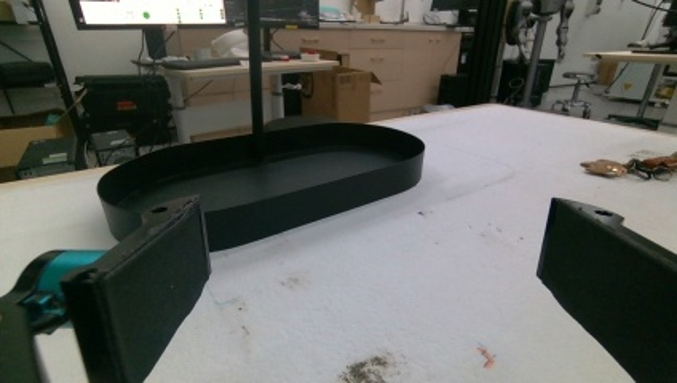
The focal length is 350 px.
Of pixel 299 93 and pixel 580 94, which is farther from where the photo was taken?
pixel 580 94

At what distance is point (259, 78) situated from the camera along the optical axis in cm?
34.4

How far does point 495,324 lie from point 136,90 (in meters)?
2.790

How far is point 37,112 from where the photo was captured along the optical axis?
7.007 ft

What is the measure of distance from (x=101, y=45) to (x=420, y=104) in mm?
2823

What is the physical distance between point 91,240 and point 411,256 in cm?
22.5

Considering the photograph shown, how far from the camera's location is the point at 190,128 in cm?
181.4

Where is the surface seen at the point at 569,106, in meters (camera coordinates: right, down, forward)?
(2.508, -0.909, 3.706)

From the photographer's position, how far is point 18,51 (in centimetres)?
222.5

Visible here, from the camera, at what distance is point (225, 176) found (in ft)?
1.137

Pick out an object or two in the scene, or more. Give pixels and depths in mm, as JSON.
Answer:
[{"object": "tray", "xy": [264, 184], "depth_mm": 330}, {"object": "keychain", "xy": [631, 166], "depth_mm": 371}]

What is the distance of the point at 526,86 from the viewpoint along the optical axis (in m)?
3.491

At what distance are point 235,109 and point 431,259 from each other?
1.914 metres

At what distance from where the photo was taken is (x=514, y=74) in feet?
11.799

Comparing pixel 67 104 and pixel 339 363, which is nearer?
pixel 339 363

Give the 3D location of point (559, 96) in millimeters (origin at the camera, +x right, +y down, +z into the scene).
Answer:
(2543, -1071, 3920)

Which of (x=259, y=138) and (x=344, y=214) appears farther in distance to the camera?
(x=259, y=138)

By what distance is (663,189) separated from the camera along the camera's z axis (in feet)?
1.088
